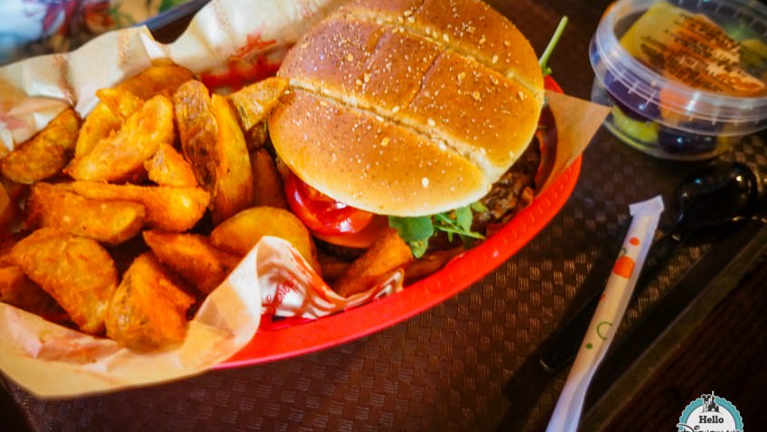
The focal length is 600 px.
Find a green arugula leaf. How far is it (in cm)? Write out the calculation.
Pixel: (434, 224)
Opposite edges: (398, 234), (487, 210)
Apparent size = sqrt((487 - 398)**2 + (234 - 210)**2) = 92 px
Actual size ~ 3.9 cm
Distance from the camera = focal length * actual size / apparent size = 600 * 3.9 / 92 = 25.4 cm
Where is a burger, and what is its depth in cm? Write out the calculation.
Pixel: (409, 118)
Opposite edges: (287, 189), (531, 48)
Apparent size = sqrt((531 - 287)**2 + (189 - 48)**2) = 282 px
Actual size ~ 11.6 cm
Distance from the camera = focal length * actual size / apparent size = 600 * 11.6 / 282 = 24.7 cm
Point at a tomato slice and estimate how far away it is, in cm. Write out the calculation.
Pixel: (322, 210)
Opposite edges: (285, 191), (363, 229)
Apparent size = sqrt((363 - 285)**2 + (229 - 191)**2) = 87 px
Actual size ~ 3.8 cm
Distance from the camera = focal length * actual size / apparent size = 600 * 3.8 / 87 = 26.2 cm
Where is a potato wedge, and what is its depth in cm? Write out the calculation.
Pixel: (154, 201)
Opposite edges: (58, 184), (203, 211)
Apparent size = sqrt((203 - 58)**2 + (211 - 184)**2) = 147 px
Actual size ~ 6.0 cm
Distance from the camera = focal length * actual size / apparent size = 600 * 6.0 / 147 = 24.5 cm
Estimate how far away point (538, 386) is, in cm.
24.2
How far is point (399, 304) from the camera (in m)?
0.234
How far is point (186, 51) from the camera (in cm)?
29.8
